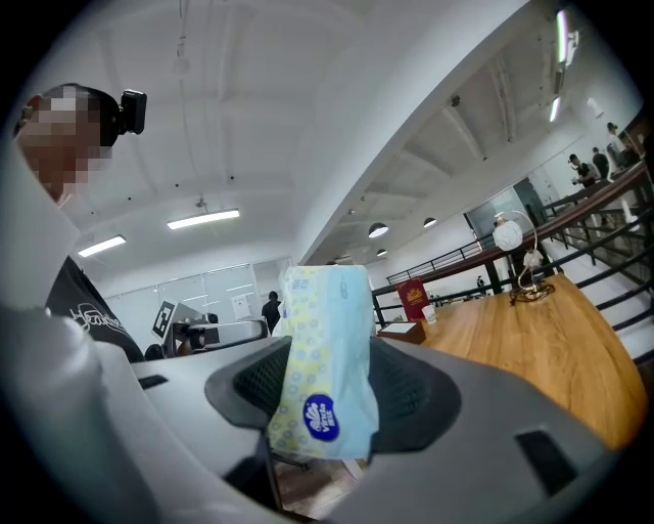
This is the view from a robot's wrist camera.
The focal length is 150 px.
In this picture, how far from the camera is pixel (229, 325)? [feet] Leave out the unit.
0.5
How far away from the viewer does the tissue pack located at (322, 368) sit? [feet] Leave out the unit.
0.3
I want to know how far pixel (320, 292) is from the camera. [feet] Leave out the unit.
0.4
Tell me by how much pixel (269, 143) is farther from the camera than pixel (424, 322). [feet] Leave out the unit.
4.6
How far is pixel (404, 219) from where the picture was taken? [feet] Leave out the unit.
22.6
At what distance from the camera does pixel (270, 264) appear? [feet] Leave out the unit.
12.0
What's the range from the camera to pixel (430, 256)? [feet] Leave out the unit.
20.6
